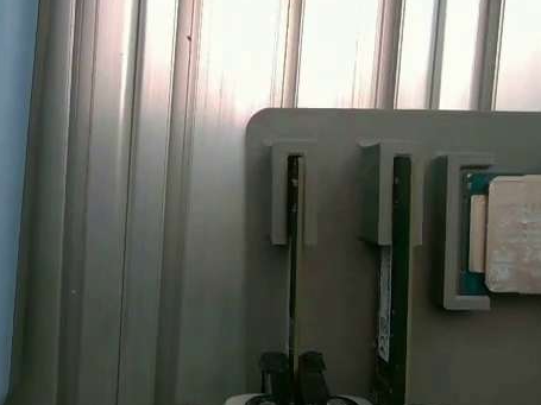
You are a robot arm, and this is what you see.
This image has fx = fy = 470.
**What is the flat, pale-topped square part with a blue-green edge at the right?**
It looks like a computer processor.

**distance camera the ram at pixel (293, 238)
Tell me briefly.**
Estimated at 162 mm.

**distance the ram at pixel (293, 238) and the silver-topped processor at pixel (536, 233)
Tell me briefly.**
approx 90 mm

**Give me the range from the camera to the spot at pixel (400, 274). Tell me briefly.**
162 mm from the camera.

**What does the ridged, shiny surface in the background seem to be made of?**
It seems to be made of metal.

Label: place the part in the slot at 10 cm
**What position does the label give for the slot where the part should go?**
The label gives 10 cm.

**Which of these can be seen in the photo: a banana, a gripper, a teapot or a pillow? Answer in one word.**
Gripper

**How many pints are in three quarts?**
Six pints

